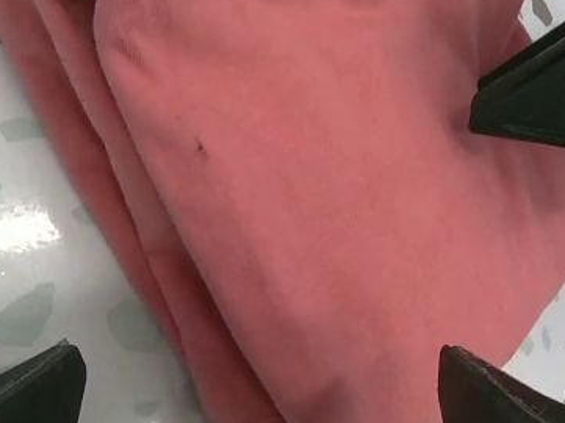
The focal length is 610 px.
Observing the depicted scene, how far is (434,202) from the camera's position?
21.3 centimetres

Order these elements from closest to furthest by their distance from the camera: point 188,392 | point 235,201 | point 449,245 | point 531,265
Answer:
point 235,201 < point 188,392 < point 449,245 < point 531,265

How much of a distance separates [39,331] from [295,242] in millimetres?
72

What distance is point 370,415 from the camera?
17.2cm

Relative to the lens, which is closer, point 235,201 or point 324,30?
point 235,201

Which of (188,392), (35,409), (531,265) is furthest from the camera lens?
(531,265)

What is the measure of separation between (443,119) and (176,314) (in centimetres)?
12.6

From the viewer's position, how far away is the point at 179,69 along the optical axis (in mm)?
150

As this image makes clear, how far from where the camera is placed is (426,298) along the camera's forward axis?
0.198 meters

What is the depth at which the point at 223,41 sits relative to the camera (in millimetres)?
160

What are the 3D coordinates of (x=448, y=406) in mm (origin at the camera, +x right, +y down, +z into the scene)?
(38, 44, 135)

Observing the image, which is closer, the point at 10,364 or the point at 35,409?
the point at 35,409

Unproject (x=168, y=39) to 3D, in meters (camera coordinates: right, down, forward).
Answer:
(-0.027, -0.040, 0.147)

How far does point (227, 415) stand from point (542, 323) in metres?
0.203

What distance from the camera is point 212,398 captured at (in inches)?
6.54

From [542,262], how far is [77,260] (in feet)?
0.607

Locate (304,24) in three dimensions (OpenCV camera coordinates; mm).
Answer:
(7, -55, 185)

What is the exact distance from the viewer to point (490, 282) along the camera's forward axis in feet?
0.737

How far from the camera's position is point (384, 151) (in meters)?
0.201

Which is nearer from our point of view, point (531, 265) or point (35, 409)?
point (35, 409)

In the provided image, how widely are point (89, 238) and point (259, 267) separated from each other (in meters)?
0.053

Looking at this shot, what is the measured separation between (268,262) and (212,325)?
0.025 m

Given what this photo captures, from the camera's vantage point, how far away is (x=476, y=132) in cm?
22.2
